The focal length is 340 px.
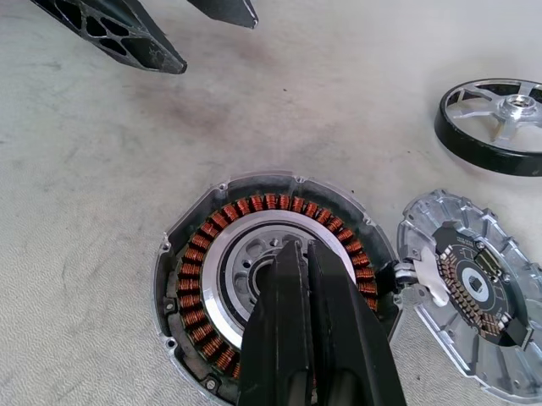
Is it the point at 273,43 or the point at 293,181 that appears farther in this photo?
the point at 273,43

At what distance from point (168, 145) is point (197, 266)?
3.34 inches

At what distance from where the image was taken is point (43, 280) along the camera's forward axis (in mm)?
141

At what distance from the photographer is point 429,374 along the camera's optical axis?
13.6 centimetres

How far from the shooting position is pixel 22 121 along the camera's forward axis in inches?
7.26

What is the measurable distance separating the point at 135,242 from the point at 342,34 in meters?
0.230

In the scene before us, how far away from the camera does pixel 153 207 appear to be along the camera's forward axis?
16.3cm

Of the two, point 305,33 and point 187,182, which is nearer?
point 187,182

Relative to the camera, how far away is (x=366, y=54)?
0.257m

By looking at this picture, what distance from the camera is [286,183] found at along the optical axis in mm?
149

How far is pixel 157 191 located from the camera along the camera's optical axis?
0.167 metres

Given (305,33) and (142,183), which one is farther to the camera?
(305,33)

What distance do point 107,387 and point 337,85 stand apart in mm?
214

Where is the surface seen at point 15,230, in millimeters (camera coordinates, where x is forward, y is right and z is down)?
(150, -115, 13)

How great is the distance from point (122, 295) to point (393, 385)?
119 millimetres

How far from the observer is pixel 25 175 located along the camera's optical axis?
0.166 m

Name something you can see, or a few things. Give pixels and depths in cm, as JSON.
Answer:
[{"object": "motor housing", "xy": [253, 249], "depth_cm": 13.1}, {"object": "lid", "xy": [470, 292], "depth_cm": 14.1}]

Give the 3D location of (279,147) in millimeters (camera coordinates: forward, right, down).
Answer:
(191, 7, -31)
